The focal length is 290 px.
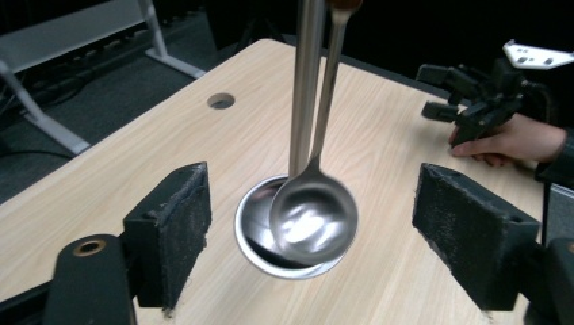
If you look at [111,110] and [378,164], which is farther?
[111,110]

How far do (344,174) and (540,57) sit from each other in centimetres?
27.5

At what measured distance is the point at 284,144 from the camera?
1.537 feet

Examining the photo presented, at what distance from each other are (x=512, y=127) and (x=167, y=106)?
542 mm

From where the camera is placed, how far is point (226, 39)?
1.686 metres

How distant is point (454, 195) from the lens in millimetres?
81

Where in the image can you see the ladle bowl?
[313,217]

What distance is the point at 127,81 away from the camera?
1.731 metres

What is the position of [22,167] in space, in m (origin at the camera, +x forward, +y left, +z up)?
(1.296, 1.178, -0.020)

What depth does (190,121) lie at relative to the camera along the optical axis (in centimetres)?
49.9

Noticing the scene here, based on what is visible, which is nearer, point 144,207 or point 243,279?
point 144,207

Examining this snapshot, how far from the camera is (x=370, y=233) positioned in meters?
0.369

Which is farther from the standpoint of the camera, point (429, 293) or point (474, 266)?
point (429, 293)

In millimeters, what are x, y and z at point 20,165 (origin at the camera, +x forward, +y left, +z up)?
(1300, 1187, -14)

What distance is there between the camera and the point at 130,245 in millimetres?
65

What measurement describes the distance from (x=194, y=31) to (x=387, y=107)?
6.667 ft

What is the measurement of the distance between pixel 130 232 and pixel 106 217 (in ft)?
1.204

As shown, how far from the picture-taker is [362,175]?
430 mm
